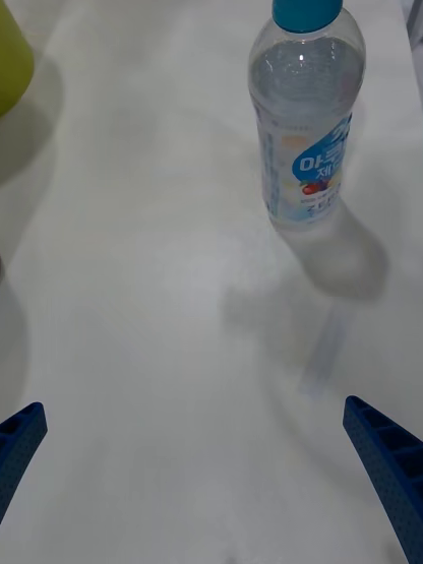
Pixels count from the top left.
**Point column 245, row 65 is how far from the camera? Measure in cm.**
The camera is 44.1 centimeters from point column 245, row 65.

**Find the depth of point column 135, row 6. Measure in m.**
About 0.503 meters from the camera.

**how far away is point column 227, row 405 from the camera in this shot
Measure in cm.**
Its depth is about 32.6 centimeters.

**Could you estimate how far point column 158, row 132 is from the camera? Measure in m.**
Approximately 0.432 meters.

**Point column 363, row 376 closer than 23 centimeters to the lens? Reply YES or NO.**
NO

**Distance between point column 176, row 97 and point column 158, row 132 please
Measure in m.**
Approximately 0.048 meters.

